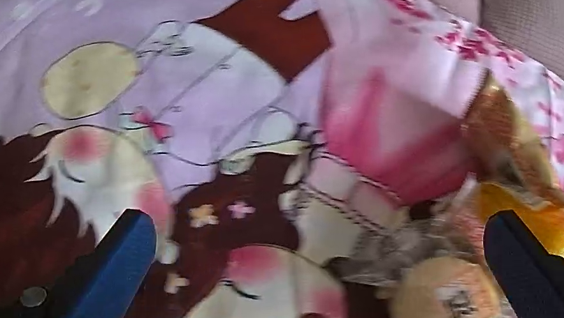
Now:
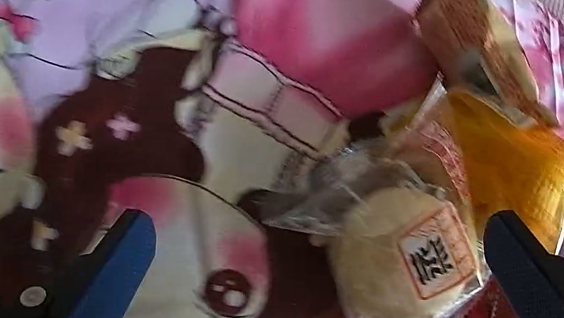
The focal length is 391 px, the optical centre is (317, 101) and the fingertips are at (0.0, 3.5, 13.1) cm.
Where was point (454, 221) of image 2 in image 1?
[479, 277]
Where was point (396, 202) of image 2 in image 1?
[437, 264]
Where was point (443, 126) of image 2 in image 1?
[473, 210]
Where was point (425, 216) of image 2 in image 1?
[457, 273]
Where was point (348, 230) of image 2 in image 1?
[402, 284]
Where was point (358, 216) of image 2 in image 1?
[409, 273]
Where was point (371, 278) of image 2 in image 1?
out of view
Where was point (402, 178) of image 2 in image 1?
[442, 248]
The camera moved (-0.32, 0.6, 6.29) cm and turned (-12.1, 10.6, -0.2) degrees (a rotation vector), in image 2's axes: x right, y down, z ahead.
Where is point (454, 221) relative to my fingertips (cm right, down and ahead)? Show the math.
Match in image 1: (479, 277)
Lens distortion: too large to triangulate
Depth by eye ≈ 12.8 cm
Right of the camera ≈ 4.9 cm
Down from the camera ≈ 4.2 cm
From the fingertips = (right, down, depth) - fingertips = (4.9, 4.2, 12.8) - (0.0, 3.5, 13.1) = (4.9, 0.7, -0.3) cm
Would the fingertips close on that exact spot? maybe
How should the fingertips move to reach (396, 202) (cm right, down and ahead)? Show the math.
Match in image 1: (437, 264)
Lens distortion: too large to triangulate
Depth by eye ≈ 13.1 cm
Right of the camera ≈ 2.8 cm
Down from the camera ≈ 3.5 cm
From the fingertips = (right, down, depth) - fingertips = (2.8, 3.5, 13.1) - (0.0, 3.5, 13.1) = (2.8, 0.0, 0.0) cm
Would the fingertips close on that exact spot? maybe
